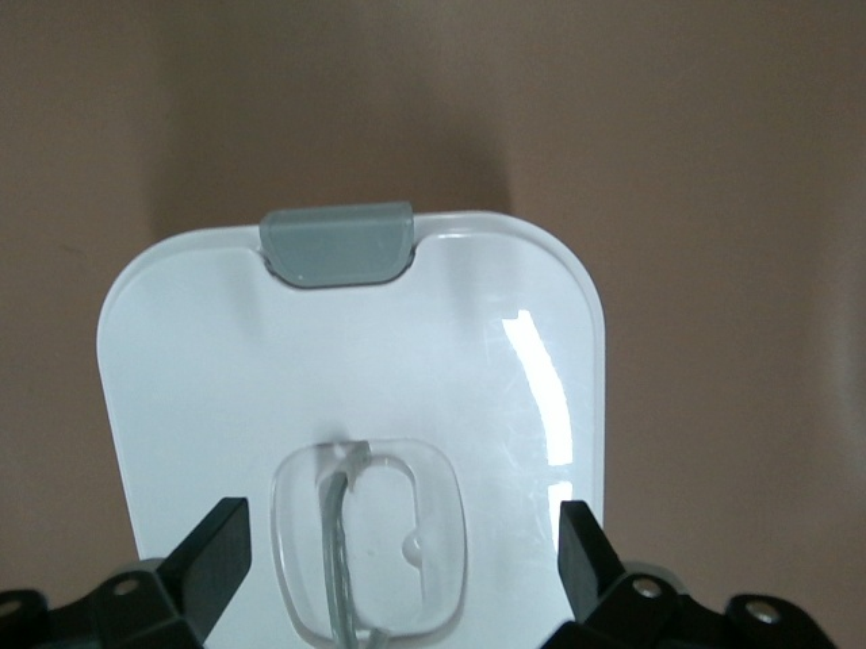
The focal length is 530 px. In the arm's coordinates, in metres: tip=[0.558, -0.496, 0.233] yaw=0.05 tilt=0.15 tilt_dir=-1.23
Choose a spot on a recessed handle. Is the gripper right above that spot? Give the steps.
Recessed handle: at (370, 546)
Going straight down, the gripper lands at: (407, 421)
Offset right in the image ≈ -0.021 m
Offset up in the image ≈ -0.069 m
Image right, in the arm's axes = (cos(yaw), sin(yaw)) = (cos(0.05), sin(0.05)) = (0.999, 0.050)
Image up, in the arm's axes = (-sin(yaw), cos(yaw)) = (-0.050, 0.999)
Move = offset right · image right + offset up · image up = -0.021 · (0.999, 0.050) + (-0.069) · (-0.050, 0.999) = (-0.018, -0.070) m
Goal = tip + move = (0.558, -0.496) + (-0.018, -0.070) = (0.540, -0.566) m
Length of the move = √((-0.018)² + (-0.070)²) = 0.072 m
Lined up (within 0.02 m)? 0.072 ≥ 0.02, so no
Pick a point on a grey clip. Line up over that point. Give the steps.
Grey clip: at (336, 242)
Going straight down, the gripper lands at: (407, 421)
Offset right in the image ≈ -0.026 m
Offset up in the image ≈ 0.084 m
Image right, in the arm's axes = (cos(yaw), sin(yaw)) = (cos(0.05), sin(0.05)) = (0.999, 0.050)
Image up, in the arm's axes = (-sin(yaw), cos(yaw)) = (-0.050, 0.999)
Move = offset right · image right + offset up · image up = -0.026 · (0.999, 0.050) + 0.084 · (-0.050, 0.999) = (-0.030, 0.083) m
Goal = tip + move = (0.558, -0.496) + (-0.030, 0.083) = (0.528, -0.413) m
Length of the move = √((-0.030)² + 0.083²) = 0.088 m
Lined up to begin with (within 0.02 m)? 0.088 ≥ 0.02, so no
